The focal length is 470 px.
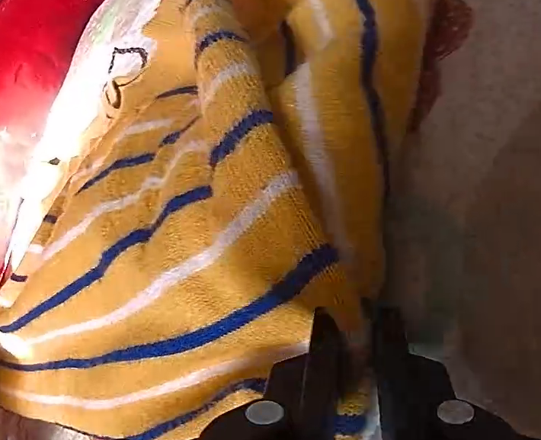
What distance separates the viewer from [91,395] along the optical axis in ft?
0.633

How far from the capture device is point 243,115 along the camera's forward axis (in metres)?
0.133

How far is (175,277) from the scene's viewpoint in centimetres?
14.3

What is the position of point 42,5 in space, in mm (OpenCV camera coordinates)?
(-380, -330, 631)

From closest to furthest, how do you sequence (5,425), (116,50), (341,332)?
(341,332) → (5,425) → (116,50)

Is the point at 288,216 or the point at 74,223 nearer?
the point at 288,216

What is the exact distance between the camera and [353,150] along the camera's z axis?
129 mm

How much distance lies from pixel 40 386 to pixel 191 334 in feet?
0.554

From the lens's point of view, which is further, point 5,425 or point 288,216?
point 5,425

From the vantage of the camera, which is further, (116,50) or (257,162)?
(116,50)

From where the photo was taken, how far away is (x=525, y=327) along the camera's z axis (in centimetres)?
10.2

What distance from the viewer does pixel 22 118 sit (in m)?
0.617

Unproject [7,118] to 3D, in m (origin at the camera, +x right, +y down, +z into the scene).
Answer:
(-0.392, -0.139, 0.598)

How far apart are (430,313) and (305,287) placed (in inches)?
1.47

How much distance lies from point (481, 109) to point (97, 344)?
171 millimetres

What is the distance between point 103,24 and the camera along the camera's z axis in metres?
0.582

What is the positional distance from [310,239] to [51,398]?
0.204 m

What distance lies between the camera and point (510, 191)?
116 millimetres

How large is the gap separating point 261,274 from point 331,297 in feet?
0.063

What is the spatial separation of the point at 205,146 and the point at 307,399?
89 millimetres

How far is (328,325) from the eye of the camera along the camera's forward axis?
111 millimetres

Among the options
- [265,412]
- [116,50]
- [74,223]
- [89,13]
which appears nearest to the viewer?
[265,412]

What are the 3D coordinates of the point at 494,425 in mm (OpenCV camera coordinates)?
(38, 37, 70)
